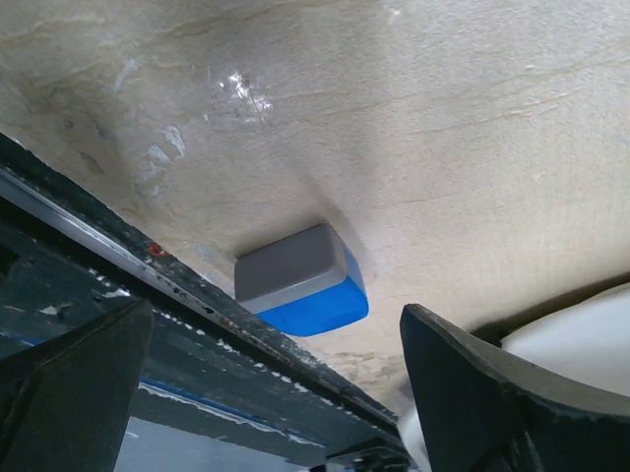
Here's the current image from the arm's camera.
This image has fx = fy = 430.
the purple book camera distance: can't see any purple book
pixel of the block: x=299, y=280
